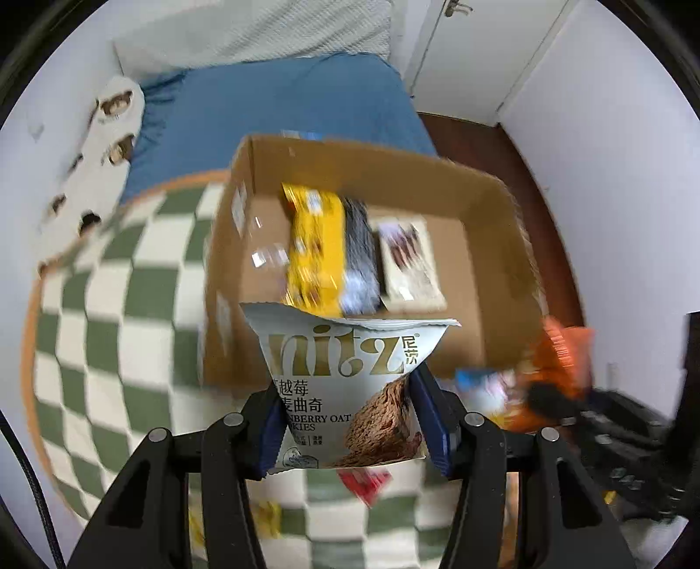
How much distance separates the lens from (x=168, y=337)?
0.859 feet

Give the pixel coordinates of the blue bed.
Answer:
(285, 96)

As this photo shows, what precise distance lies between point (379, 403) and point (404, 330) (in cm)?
2.9

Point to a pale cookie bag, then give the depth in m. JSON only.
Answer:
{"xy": [346, 394], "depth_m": 0.093}

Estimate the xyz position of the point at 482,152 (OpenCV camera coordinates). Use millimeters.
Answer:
(1141, -1260, 1842)

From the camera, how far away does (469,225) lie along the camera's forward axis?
14.85 inches

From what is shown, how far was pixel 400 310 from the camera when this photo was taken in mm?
313

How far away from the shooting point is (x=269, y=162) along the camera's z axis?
26.2cm

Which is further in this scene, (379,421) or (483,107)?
(483,107)

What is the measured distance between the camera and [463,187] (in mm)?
313

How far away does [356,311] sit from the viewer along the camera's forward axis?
297 mm

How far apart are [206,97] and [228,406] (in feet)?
4.014

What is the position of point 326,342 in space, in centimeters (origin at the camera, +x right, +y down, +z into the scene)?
(-0.8, 1.5, 9.3)

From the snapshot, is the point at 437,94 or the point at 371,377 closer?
the point at 371,377

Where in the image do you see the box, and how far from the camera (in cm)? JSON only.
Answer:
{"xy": [477, 193], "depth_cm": 32.2}

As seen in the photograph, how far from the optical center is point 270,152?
0.250m

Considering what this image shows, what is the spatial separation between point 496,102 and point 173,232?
2.778m

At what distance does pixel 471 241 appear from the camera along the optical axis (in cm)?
37.4

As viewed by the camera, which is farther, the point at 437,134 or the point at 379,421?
the point at 437,134

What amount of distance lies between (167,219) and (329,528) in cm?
48.9
